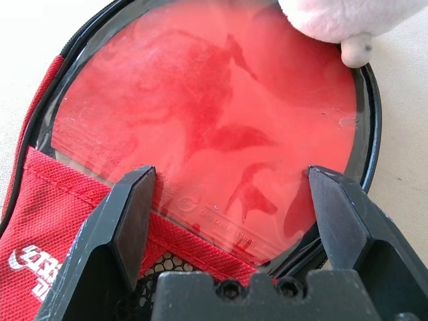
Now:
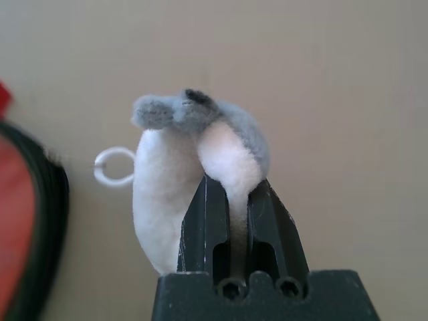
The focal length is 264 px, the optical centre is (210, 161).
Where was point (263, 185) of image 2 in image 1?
on the gripper
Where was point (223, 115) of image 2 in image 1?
out of view
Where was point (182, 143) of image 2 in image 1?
out of view
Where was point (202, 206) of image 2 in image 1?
on the gripper
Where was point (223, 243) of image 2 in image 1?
on the gripper
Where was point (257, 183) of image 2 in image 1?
moved
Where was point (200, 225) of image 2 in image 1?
on the gripper
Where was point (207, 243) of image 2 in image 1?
on the gripper
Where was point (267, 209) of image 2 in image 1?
on the gripper
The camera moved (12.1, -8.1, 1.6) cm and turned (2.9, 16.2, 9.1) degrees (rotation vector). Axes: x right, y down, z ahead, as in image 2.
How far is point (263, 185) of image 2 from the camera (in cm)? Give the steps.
In image 1: it moves with the camera, so can't triangulate
Depth by eye: about 10.3 cm
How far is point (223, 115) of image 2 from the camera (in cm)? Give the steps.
In image 1: out of view, so can't triangulate
Depth by eye: about 11.3 cm
